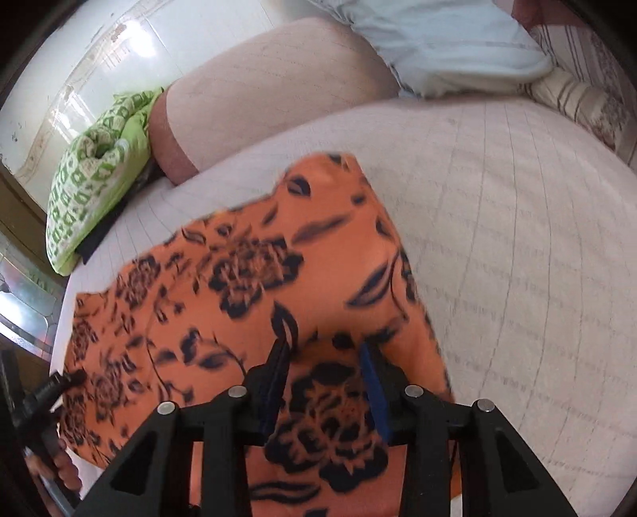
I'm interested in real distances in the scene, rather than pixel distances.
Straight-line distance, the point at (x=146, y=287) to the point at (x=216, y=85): 40.1 cm.
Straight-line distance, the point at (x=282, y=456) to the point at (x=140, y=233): 45.5 cm.
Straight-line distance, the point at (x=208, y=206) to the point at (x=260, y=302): 22.8 cm.
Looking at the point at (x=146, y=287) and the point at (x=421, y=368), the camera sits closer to the point at (x=421, y=368).
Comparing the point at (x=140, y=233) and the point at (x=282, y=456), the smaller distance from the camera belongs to the point at (x=282, y=456).
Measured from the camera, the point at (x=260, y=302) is 16.0 cm away.
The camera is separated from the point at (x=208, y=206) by 31.3 cm.
